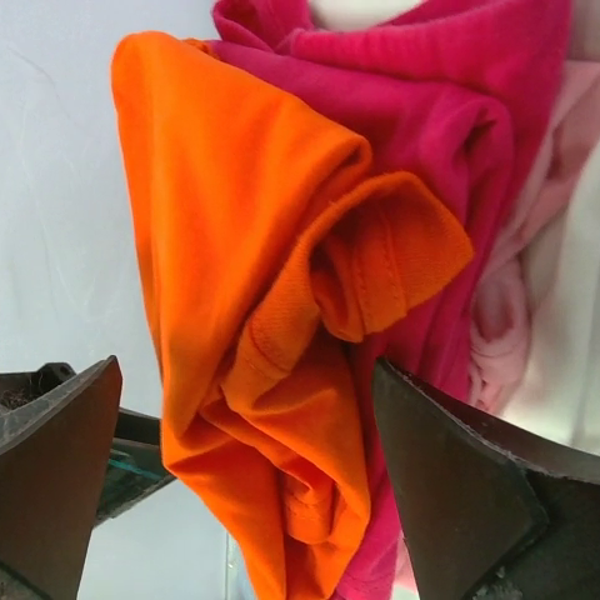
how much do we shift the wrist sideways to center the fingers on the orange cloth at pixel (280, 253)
0.4 inches to the right.
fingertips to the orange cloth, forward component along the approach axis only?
0.3 inches.
